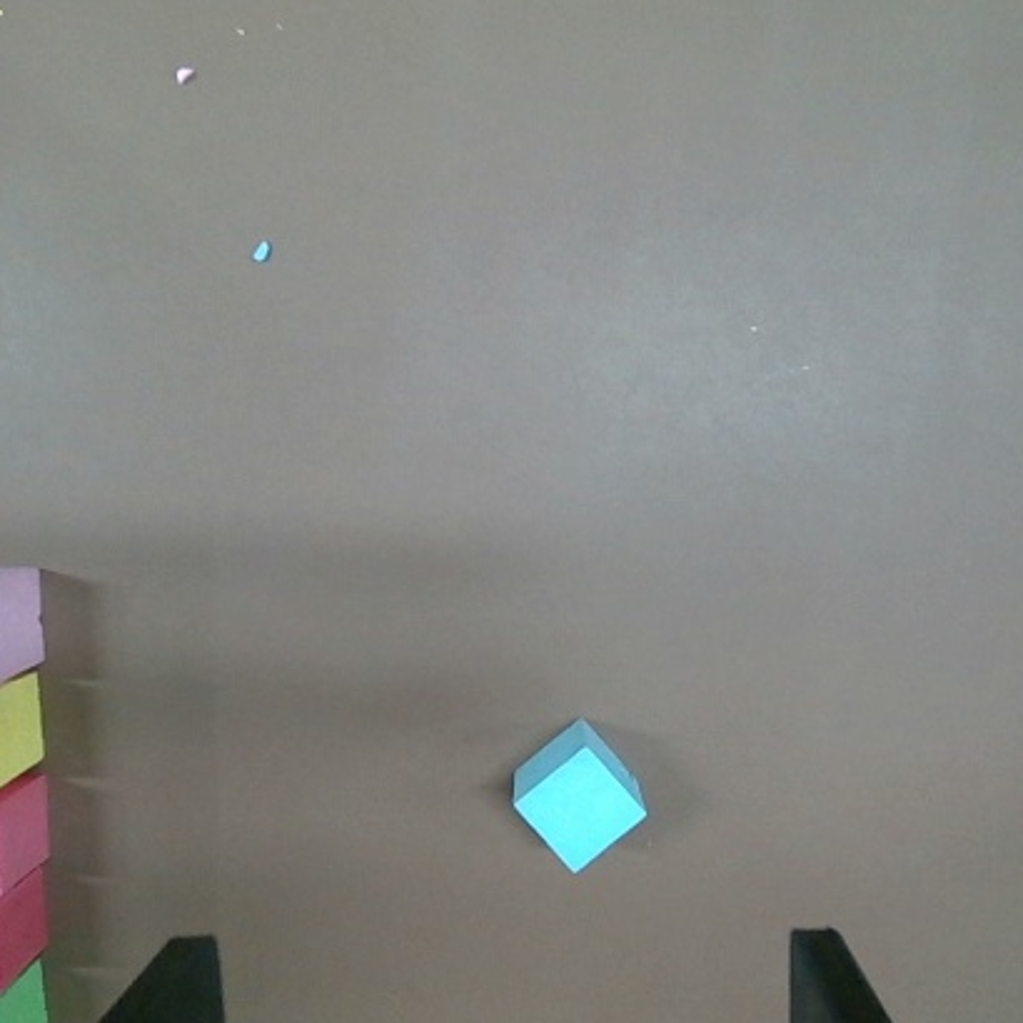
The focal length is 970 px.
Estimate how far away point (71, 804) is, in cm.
64.1
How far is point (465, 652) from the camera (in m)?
0.630
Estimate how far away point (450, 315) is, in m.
0.597
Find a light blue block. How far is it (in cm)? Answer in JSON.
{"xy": [575, 789], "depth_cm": 58.3}
